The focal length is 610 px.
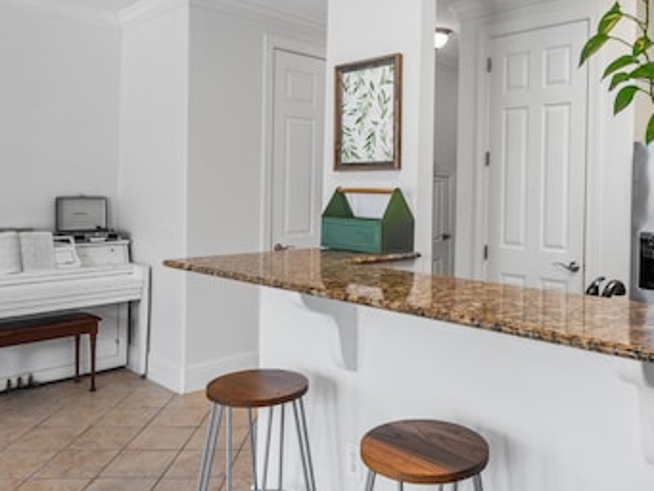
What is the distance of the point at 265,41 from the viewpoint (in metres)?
4.20

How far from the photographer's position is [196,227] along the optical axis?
3996 mm

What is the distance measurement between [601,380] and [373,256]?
1.21m

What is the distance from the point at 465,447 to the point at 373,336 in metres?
0.54

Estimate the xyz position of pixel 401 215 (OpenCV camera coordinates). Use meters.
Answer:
(0.32, -0.13, 2.60)

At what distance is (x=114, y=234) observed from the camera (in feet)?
14.6

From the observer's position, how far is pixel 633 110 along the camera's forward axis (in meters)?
3.02

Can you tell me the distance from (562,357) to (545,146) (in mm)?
2224

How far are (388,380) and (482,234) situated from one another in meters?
1.99

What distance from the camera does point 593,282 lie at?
3.06m

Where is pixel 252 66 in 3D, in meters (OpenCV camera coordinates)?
(-0.50, -1.22, 4.17)

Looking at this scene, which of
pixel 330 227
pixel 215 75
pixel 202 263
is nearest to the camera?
pixel 202 263

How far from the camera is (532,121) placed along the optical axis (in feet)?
11.4

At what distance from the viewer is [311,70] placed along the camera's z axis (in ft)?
14.7

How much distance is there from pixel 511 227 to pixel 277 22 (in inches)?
84.6

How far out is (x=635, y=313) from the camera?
1.30 metres

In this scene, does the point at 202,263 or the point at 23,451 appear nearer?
the point at 202,263

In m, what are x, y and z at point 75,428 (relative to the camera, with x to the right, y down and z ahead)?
(-1.32, 0.96, 3.57)

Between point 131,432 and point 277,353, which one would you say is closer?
point 277,353

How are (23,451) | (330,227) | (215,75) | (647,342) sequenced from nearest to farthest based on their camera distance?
1. (647,342)
2. (330,227)
3. (23,451)
4. (215,75)

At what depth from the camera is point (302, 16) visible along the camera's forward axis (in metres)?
4.29

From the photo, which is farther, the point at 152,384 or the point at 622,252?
the point at 152,384

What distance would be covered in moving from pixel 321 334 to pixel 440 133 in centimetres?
420
